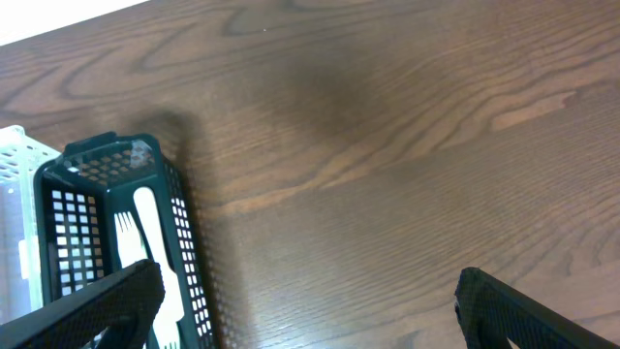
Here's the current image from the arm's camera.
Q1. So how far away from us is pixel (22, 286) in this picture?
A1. Depth: 14.4 inches.

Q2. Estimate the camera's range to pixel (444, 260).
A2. The camera is 13.9 inches from pixel (444, 260).

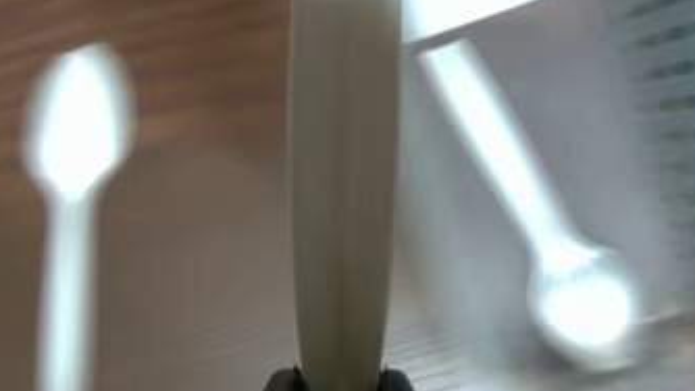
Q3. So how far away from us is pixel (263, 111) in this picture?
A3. Depth: 11.9 inches.

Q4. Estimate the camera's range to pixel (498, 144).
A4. The camera is 12.0 inches from pixel (498, 144).

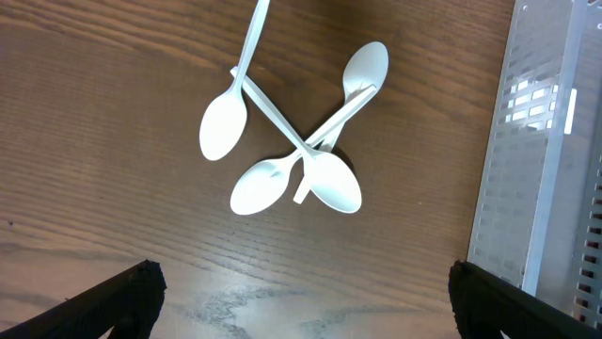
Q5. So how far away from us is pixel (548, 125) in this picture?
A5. Depth: 8.3 inches.

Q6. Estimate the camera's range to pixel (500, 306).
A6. The camera is 2.8 inches from pixel (500, 306).

